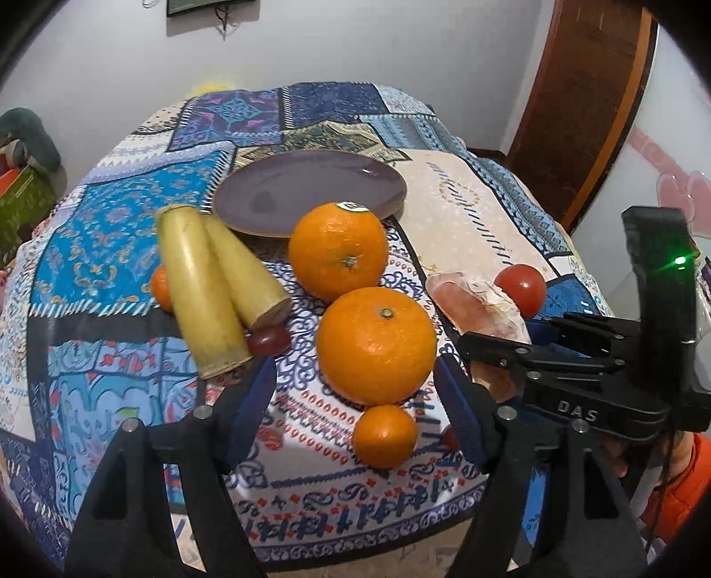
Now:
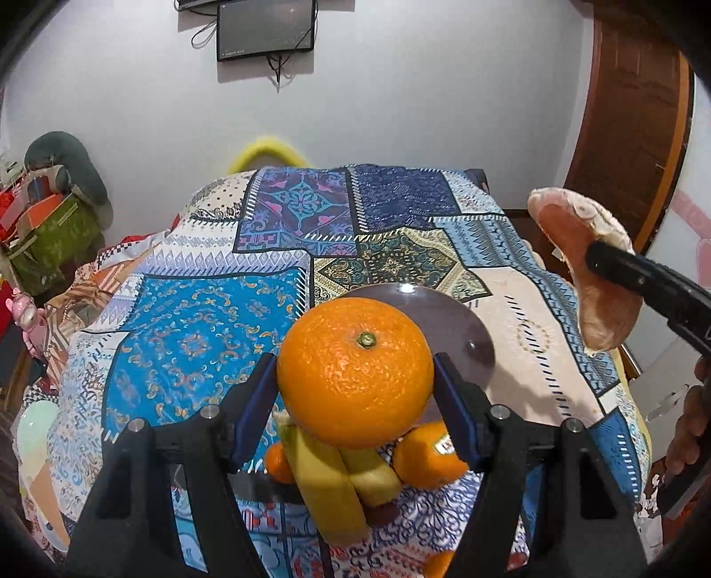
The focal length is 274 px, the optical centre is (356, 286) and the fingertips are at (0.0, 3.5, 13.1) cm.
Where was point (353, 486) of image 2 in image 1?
[227, 292]
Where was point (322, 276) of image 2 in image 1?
[244, 158]
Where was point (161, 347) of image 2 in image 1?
[89, 219]
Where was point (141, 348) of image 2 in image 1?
[72, 224]
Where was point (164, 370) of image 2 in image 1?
[88, 235]
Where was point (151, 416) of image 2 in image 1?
[69, 277]
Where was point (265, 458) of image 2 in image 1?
[152, 285]
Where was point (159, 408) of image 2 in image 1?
[77, 267]
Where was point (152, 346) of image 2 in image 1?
[82, 221]
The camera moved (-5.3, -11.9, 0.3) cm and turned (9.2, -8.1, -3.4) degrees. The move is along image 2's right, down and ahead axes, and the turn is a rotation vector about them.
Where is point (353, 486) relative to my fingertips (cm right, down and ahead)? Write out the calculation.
In image 1: (227, 292)
Lens distortion: too large to triangulate
Estimated depth ≈ 15.7 cm
Right of the camera ≈ -0.3 cm
Down from the camera ≈ 14.2 cm
Offset = (right, down, depth) − fingertips = (-0.3, 14.2, 15.7) − (0.0, 3.5, 13.1) = (-0.3, 10.7, 2.6) cm
Between the fingers? no
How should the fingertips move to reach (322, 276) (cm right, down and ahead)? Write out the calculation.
In image 1: (244, 158)
Lens distortion: too large to triangulate
Estimated depth ≈ 38.1 cm
Right of the camera = (x − centre x) × depth / focal length = (322 − 356) × 38.1 / 274 = -4.7 cm
Down from the camera = (y − centre y) × depth / focal length = (276 − 286) × 38.1 / 274 = -1.4 cm
Offset = (right, down, depth) − fingertips = (-4.7, -1.4, 38.1) − (0.0, 3.5, 13.1) = (-4.7, -4.9, 25.0) cm
Between the fingers? no
